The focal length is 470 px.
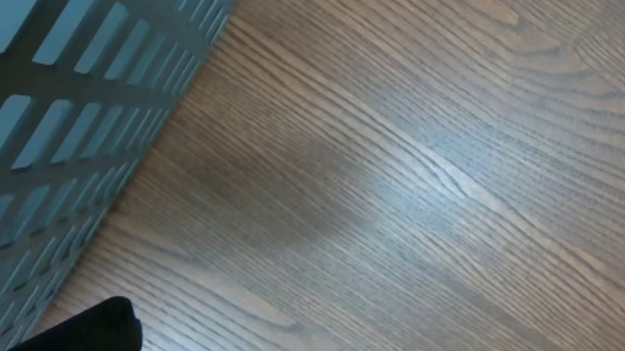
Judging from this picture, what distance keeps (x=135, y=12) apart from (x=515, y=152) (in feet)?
0.909

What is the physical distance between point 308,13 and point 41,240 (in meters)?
0.219

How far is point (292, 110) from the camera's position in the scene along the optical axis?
0.345 m

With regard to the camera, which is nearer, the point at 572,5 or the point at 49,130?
the point at 49,130

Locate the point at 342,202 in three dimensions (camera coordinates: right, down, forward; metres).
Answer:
(0.023, 0.020, 0.348)

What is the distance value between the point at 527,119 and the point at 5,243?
32.1 cm

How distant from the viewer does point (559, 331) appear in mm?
349

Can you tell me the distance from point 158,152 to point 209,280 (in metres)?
0.100

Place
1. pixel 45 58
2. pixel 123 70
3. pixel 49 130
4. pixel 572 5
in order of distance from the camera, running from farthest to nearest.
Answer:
pixel 572 5 → pixel 123 70 → pixel 49 130 → pixel 45 58

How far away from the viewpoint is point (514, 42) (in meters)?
0.336

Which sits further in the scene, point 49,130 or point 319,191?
point 319,191

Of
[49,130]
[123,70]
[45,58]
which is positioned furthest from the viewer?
[123,70]

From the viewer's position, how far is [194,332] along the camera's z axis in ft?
1.177

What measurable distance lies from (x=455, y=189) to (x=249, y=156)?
0.154m

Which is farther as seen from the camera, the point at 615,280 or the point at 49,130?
the point at 615,280

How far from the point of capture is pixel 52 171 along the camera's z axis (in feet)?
0.632

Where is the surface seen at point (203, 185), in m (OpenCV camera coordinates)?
(-0.077, 0.007, 0.351)

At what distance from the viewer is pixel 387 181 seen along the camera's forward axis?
0.346 m

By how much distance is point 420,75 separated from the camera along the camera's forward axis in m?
0.340

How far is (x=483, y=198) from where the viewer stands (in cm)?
34.4

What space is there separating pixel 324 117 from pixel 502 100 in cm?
13.4

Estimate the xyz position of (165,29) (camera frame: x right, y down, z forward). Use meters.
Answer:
(-0.064, -0.064, 0.213)

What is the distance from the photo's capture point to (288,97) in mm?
344
